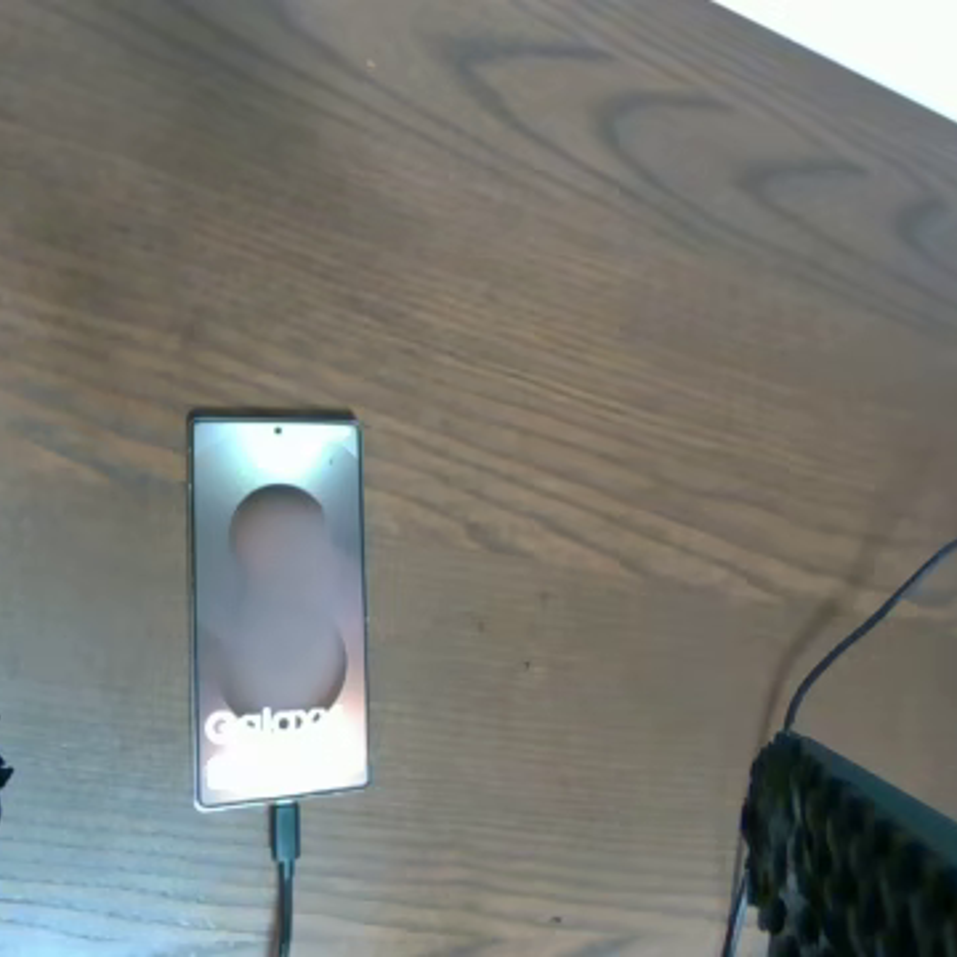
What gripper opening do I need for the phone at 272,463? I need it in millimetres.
78 mm
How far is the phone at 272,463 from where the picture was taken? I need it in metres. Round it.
0.38 m
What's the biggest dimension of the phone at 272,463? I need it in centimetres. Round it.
16 cm
